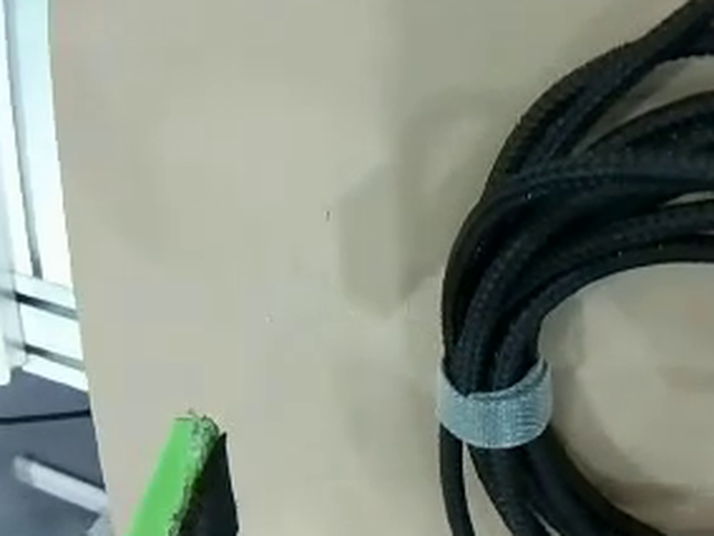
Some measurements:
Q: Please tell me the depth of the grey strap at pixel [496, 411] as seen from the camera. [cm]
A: 15
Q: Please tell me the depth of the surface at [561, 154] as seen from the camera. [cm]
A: 13
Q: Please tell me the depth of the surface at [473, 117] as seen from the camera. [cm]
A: 15
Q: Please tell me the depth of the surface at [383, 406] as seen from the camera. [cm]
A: 18
